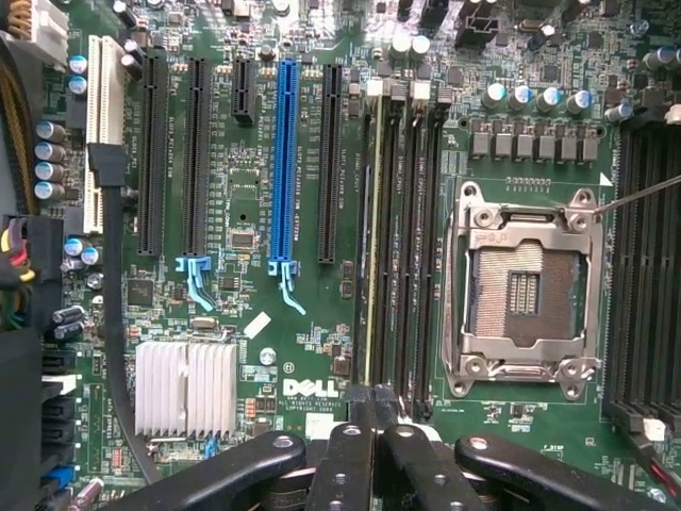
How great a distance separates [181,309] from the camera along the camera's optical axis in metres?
0.20

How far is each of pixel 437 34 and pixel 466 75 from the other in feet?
0.08

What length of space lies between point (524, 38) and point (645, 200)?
0.316 feet

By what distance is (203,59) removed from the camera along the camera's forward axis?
0.18 metres

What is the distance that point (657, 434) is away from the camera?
18.6cm

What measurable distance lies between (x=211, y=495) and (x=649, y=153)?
22.8 centimetres

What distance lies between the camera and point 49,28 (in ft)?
0.58

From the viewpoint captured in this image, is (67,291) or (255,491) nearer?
(255,491)

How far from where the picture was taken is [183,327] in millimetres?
198

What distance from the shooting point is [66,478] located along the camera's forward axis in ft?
0.64

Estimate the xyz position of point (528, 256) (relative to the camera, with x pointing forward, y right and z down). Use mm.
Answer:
(197, 89, -2)

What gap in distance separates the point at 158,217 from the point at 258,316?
0.213ft

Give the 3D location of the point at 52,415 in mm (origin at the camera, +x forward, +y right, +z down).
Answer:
(190, -132, 71)

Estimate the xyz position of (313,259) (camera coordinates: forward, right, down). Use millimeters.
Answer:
(198, -12, -1)

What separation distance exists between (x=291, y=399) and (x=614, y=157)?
195mm

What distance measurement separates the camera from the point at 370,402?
0.451 feet

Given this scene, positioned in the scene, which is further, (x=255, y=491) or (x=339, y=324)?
(x=339, y=324)

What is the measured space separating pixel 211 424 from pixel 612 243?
8.24 inches

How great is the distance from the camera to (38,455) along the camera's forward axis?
0.570ft

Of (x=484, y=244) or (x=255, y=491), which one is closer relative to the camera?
(x=255, y=491)

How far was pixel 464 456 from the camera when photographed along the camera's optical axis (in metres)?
0.10
